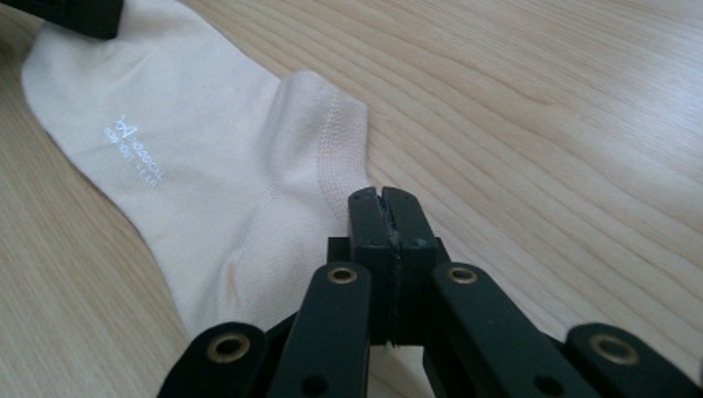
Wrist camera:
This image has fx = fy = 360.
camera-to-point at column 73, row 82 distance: 0.16 meters
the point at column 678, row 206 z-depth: 0.12 meters
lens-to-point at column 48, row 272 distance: 0.12 meters
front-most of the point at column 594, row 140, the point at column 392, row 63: The point at column 594, row 140
